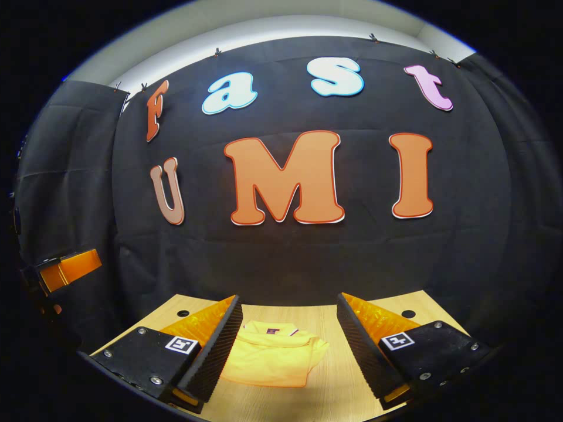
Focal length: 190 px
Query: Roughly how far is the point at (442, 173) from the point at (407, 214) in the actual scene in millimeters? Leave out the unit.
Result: 218
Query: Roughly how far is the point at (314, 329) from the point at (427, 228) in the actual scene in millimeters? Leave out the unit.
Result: 537
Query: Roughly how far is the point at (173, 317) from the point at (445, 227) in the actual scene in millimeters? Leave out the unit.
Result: 1097
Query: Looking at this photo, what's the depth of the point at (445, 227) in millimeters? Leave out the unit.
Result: 481
